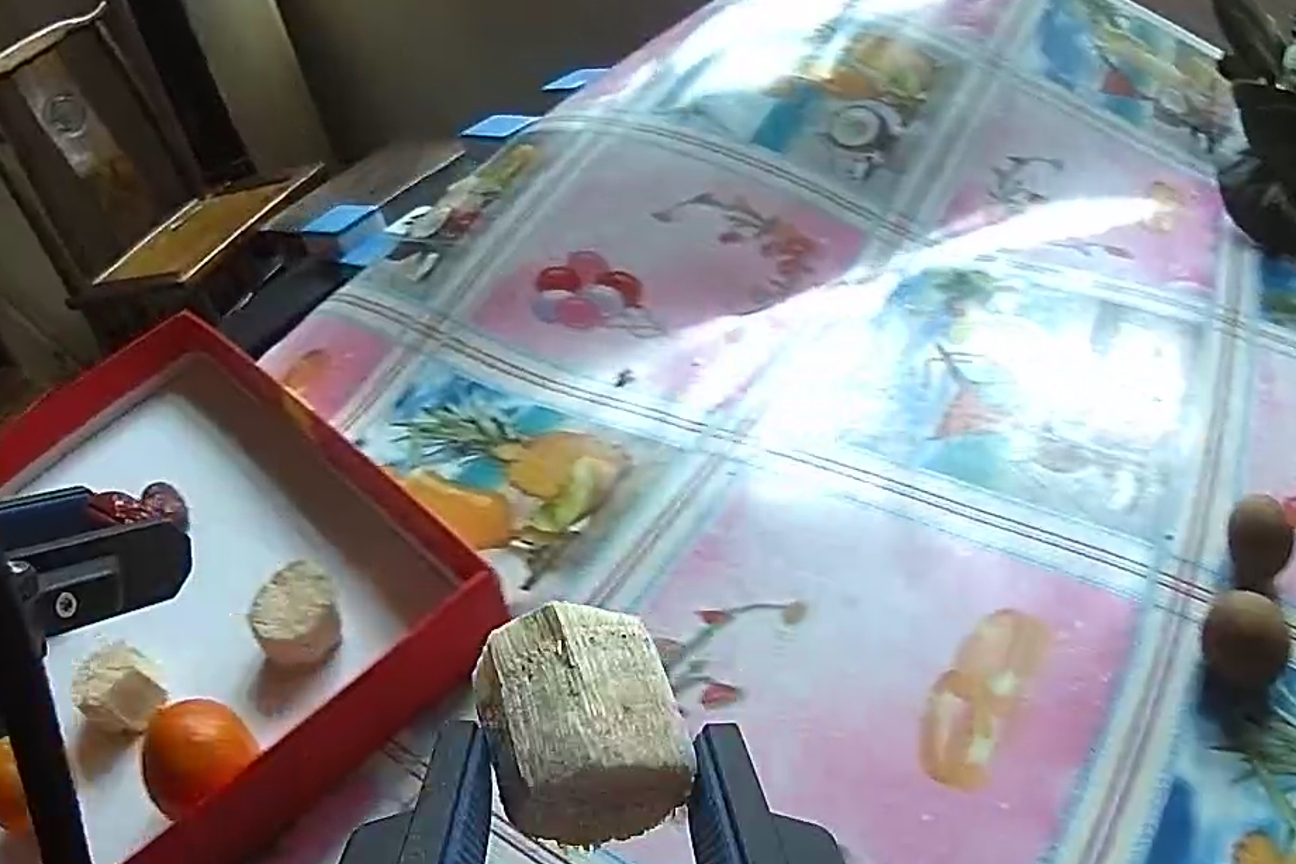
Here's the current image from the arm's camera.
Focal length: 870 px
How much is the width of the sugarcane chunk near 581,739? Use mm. about 26 millimetres
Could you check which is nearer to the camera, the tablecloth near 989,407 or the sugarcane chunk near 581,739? the sugarcane chunk
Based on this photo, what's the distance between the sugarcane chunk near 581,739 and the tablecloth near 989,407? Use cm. about 21.5 centimetres
